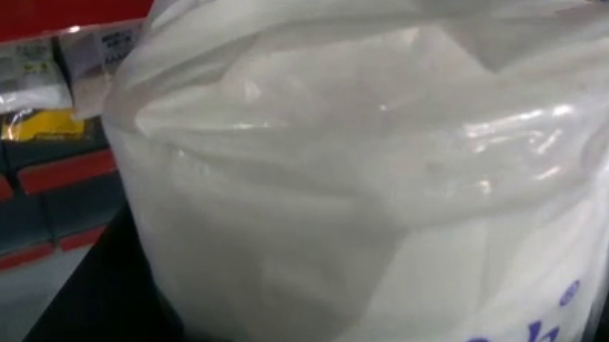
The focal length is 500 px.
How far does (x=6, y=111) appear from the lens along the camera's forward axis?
0.65 meters

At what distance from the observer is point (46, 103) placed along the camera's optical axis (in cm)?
66.5

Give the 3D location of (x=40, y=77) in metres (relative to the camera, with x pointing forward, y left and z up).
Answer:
(0.661, 0.344, 0.122)

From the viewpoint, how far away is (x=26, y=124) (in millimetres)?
672

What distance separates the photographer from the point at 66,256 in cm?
109.1

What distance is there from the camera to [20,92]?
651 millimetres

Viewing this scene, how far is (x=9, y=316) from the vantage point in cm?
105.2

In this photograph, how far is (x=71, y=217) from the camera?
3.459 ft

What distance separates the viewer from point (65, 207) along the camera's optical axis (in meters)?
1.05

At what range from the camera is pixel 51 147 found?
68.7 centimetres

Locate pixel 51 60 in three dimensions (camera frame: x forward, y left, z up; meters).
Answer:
(0.675, 0.338, 0.148)

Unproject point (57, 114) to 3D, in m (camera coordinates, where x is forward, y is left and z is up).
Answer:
(0.680, 0.329, 0.076)
